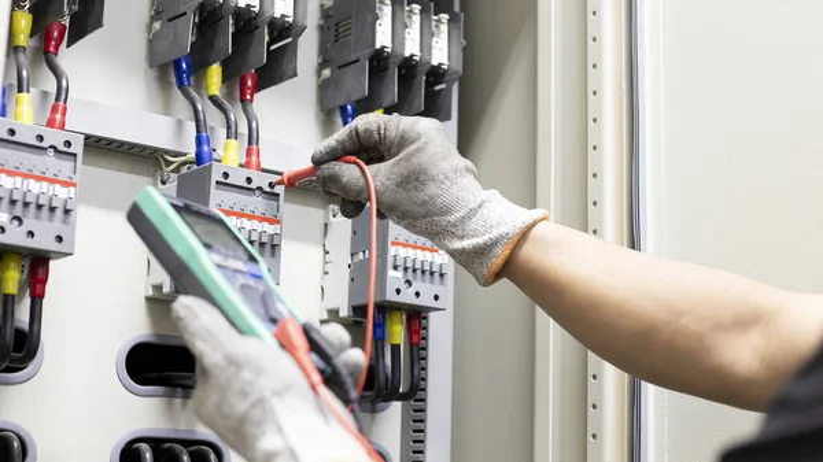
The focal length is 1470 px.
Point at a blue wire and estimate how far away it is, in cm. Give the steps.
Location: (196, 107)
Edge pixels: (180, 56), (207, 162)
Size in pixels = sqrt((207 - 180)**2 + (162 - 56)**2) = 109 px
Real size ~ 10.3 cm
Depth = focal length * real size / size in pixels = 1470 * 10.3 / 109 = 138.9 cm
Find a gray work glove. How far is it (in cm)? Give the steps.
Location: (424, 191)
Edge pixels: (334, 136), (515, 243)
Size in pixels = sqrt((515 - 334)**2 + (243 - 136)**2) = 210 px
Real size ~ 17.6 cm
Depth = focal length * real size / size in pixels = 1470 * 17.6 / 210 = 123.2 cm
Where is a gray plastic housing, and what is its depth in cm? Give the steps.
Location: (240, 204)
Edge pixels: (196, 167), (281, 240)
Size in pixels = sqrt((281 - 196)**2 + (240 - 167)**2) = 112 px
Real size ~ 10.4 cm
Depth = focal length * real size / size in pixels = 1470 * 10.4 / 112 = 136.5 cm
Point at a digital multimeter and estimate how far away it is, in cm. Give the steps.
Location: (210, 261)
Edge pixels: (137, 195), (302, 322)
Size in pixels = sqrt((302 - 137)**2 + (322 - 195)**2) = 208 px
Real size ~ 14.5 cm
Depth = focal length * real size / size in pixels = 1470 * 14.5 / 208 = 102.5 cm
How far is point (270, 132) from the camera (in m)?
1.491
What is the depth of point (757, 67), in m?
1.345
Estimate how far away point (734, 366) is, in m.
1.131
